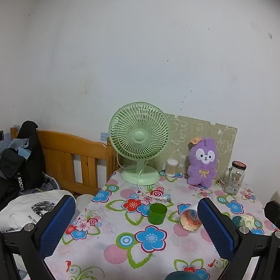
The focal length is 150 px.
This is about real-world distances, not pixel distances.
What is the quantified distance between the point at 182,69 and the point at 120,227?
2.220 ft

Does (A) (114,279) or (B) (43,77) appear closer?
(A) (114,279)

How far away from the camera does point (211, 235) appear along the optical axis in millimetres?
73

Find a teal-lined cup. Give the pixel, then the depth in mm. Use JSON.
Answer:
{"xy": [243, 221], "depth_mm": 294}

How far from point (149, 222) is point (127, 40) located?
31.14 inches

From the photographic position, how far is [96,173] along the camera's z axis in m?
0.794

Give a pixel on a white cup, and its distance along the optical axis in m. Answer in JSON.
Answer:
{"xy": [190, 219], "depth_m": 0.388}

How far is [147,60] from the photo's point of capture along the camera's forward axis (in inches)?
24.88

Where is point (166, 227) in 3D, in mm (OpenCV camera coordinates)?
(78, 246, 360)

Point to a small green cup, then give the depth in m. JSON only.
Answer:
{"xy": [157, 213], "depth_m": 0.391}

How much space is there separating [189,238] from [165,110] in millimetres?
536

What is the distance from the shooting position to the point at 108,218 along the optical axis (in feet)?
1.235

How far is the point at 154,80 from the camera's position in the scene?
2.128 ft

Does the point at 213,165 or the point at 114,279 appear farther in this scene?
the point at 213,165

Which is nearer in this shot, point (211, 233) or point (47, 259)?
point (211, 233)

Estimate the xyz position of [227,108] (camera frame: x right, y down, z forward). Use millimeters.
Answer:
(420, -159, 606)

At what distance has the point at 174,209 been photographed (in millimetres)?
445

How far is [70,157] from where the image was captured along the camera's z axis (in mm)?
788

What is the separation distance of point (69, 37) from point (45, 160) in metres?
0.814

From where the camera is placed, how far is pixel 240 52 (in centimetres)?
52.1
